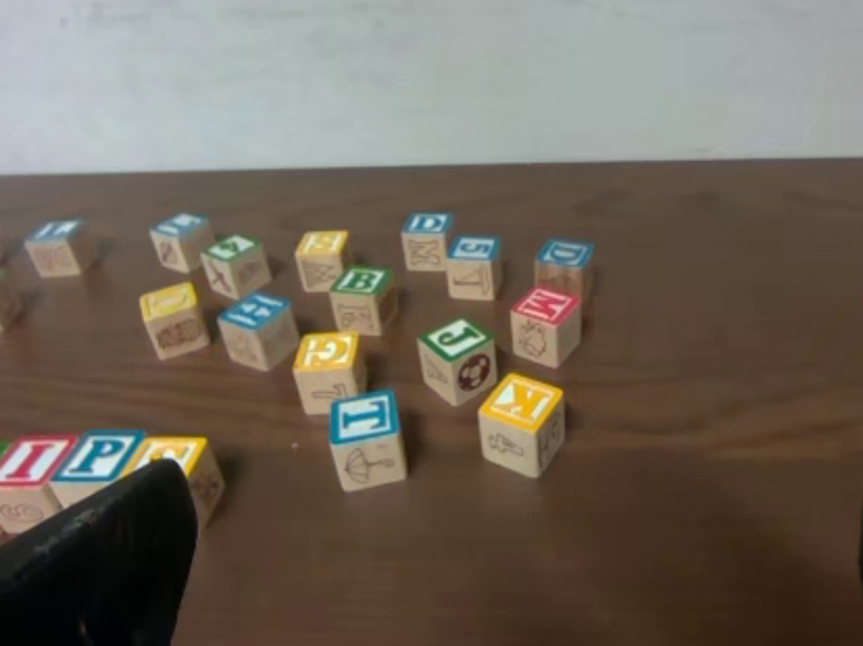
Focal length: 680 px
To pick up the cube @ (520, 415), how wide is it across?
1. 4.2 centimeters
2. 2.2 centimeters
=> 1.
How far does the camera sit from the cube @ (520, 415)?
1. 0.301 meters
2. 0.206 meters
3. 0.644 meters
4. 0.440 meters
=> 1.
